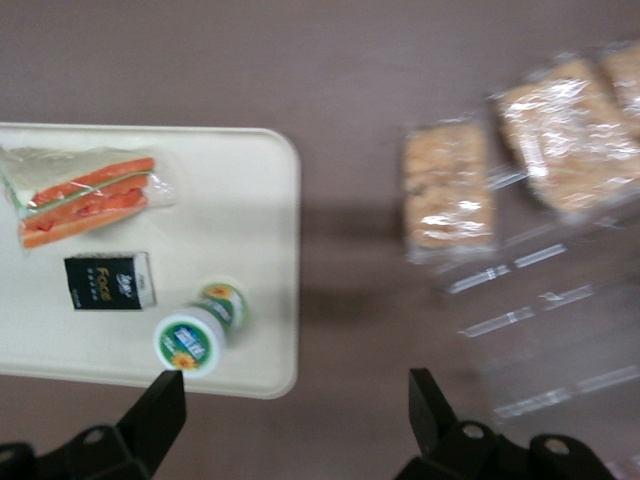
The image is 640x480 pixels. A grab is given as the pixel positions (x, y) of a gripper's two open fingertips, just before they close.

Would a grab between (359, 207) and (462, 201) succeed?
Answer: No

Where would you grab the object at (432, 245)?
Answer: [[390, 189], [496, 184]]

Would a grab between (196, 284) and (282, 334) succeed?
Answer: No

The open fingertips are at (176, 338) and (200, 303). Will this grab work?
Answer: No

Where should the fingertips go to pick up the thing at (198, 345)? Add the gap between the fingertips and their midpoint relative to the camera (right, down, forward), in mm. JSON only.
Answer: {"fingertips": [[168, 299], [236, 357]], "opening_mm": 78, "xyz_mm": [-107, 77, 336]}

